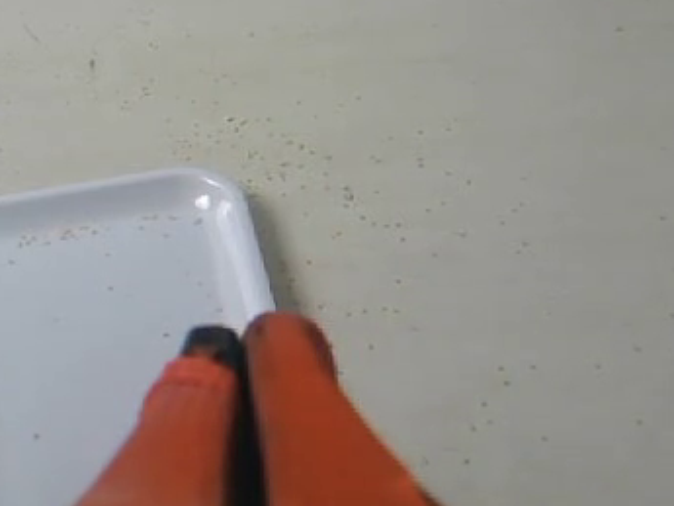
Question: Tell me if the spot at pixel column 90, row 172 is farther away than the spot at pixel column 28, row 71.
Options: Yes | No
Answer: No

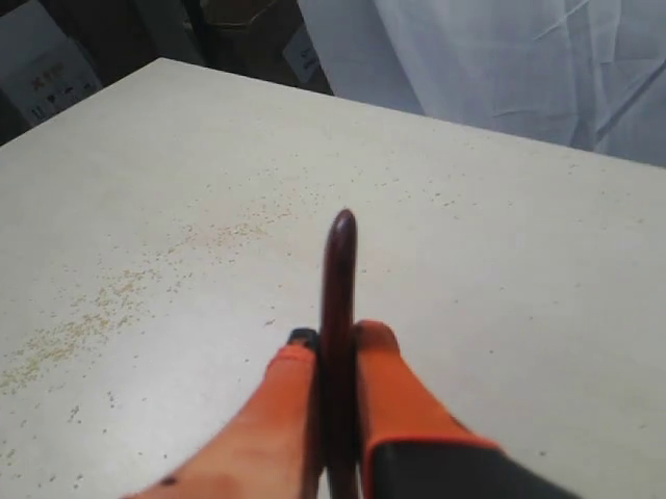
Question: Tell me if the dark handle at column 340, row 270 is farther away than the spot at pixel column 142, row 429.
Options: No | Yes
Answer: No

